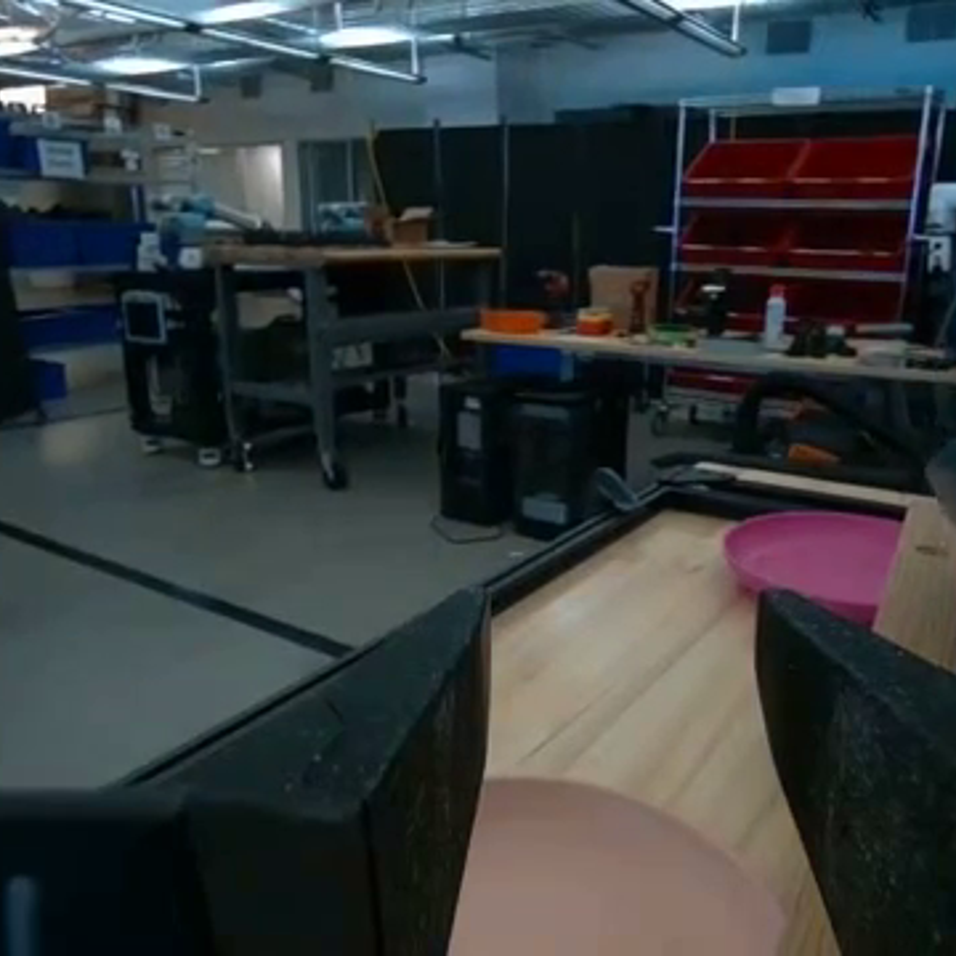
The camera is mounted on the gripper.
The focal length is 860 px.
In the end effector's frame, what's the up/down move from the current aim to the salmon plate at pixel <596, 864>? Down by 212 mm
